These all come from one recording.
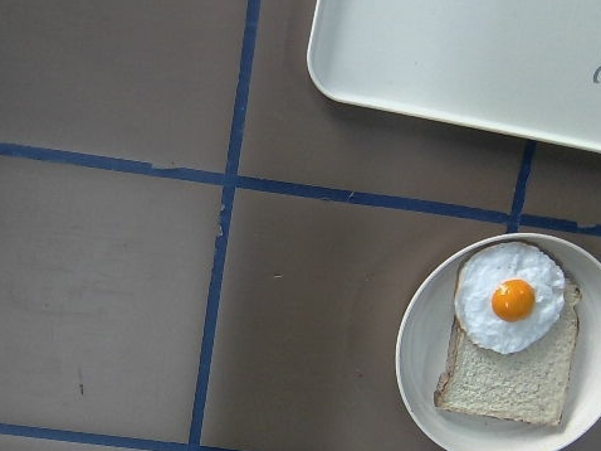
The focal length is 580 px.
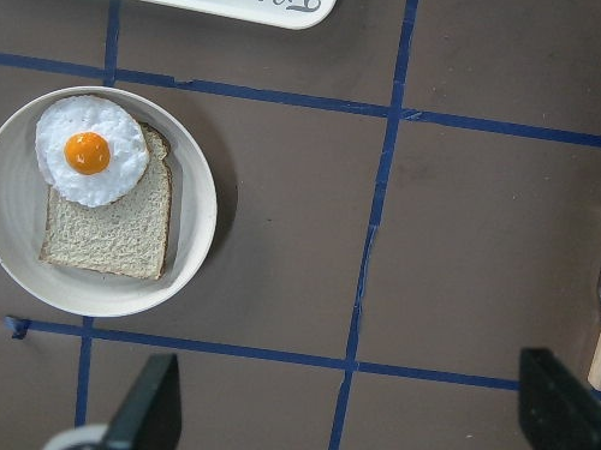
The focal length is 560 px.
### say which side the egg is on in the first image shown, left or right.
Right

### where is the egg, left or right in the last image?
Left

